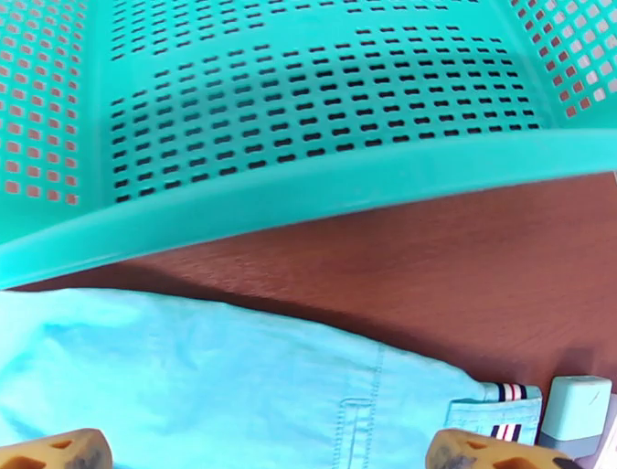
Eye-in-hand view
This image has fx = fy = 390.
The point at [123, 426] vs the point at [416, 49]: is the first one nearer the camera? yes
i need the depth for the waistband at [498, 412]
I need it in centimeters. 16 centimetres
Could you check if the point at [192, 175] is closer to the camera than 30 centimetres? yes
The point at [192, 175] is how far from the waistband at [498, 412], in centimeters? 20 centimetres
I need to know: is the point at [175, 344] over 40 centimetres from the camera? no
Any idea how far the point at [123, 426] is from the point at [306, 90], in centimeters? 20 centimetres
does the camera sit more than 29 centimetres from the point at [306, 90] no
